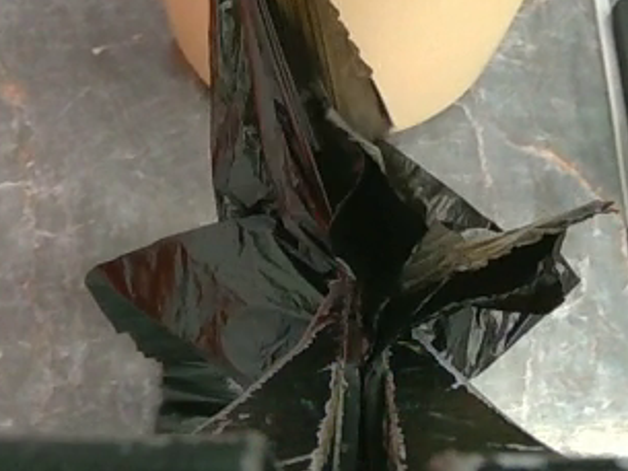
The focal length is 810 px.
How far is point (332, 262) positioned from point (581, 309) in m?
0.330

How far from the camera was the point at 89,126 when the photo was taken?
47.7 centimetres

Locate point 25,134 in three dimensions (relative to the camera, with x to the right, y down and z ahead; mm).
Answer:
(-164, -58, 472)

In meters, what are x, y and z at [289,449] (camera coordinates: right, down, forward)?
(-0.002, 0.020, 0.077)

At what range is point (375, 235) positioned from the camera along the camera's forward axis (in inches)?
5.88

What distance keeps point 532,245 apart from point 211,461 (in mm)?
94

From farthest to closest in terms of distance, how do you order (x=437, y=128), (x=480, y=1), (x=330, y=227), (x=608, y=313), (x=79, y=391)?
1. (x=437, y=128)
2. (x=608, y=313)
3. (x=79, y=391)
4. (x=480, y=1)
5. (x=330, y=227)

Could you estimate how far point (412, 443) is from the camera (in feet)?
0.254

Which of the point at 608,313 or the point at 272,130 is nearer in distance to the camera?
the point at 272,130

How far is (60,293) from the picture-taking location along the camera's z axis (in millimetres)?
434

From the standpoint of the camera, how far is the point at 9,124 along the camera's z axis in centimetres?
47.4

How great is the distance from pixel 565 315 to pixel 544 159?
10.1 cm

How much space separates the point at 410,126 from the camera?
18.77 inches

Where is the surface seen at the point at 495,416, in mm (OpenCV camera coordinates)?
(19, 19, 83)

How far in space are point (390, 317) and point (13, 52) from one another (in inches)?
17.15

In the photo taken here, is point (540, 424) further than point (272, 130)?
Yes

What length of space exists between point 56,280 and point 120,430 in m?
0.088

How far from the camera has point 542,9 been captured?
1.768 feet

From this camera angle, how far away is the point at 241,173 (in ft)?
0.571

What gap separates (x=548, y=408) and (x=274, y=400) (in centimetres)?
36.4

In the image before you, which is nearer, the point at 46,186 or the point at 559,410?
the point at 559,410

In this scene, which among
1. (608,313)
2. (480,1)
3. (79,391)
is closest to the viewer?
(480,1)

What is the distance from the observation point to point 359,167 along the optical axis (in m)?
0.150
